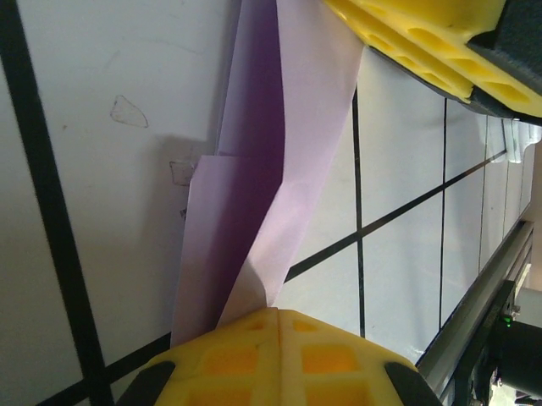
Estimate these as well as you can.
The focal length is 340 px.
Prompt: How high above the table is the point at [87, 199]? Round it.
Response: 0 cm.

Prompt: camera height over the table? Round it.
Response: 7 cm.

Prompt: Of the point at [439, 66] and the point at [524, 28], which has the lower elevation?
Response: The point at [439, 66].

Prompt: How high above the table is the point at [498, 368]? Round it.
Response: 2 cm.

